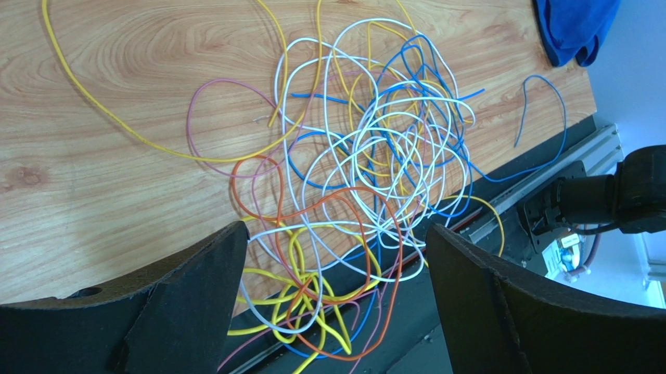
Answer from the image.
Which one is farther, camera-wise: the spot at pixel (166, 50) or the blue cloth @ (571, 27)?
blue cloth @ (571, 27)
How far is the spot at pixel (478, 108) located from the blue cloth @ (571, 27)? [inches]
10.5
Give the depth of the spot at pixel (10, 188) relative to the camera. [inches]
6.4
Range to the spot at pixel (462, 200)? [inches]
14.0
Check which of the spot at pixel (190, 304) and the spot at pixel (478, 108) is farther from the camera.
spot at pixel (478, 108)
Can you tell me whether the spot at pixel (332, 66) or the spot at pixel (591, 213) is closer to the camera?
spot at pixel (332, 66)
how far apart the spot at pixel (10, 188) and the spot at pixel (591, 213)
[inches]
20.9
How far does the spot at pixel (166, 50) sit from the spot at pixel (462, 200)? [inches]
11.7
